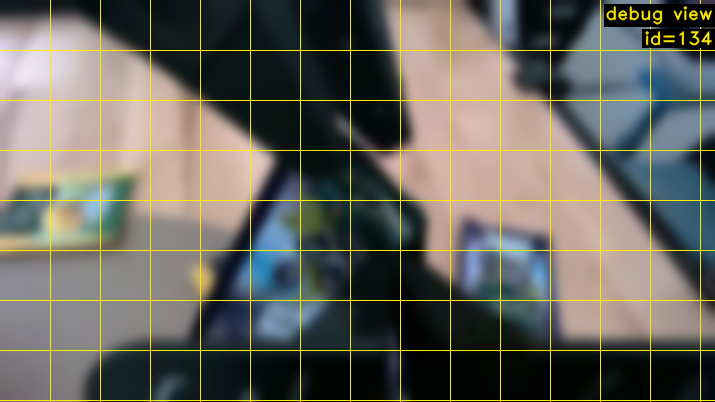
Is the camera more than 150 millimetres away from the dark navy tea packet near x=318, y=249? No
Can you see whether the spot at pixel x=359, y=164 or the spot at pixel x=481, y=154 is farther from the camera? spot at pixel x=481, y=154
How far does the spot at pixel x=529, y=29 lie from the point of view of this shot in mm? 538
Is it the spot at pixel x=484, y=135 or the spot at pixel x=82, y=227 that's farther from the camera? spot at pixel x=484, y=135
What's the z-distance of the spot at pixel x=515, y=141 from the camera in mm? 339
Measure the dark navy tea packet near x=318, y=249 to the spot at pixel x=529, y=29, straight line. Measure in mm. 558
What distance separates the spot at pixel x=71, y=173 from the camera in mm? 277
